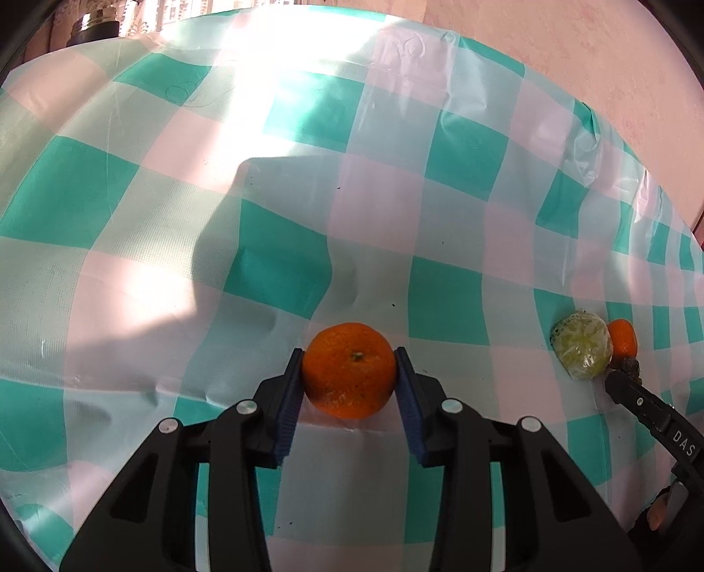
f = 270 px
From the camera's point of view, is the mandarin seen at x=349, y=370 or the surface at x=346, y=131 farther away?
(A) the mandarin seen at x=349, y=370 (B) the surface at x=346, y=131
B
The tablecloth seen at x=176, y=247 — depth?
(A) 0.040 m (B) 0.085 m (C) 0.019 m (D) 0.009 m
B
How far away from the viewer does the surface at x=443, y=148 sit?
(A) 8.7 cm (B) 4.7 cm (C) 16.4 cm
C
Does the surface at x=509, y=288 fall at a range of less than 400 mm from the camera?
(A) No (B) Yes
B
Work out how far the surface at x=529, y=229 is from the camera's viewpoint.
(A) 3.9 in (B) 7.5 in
B
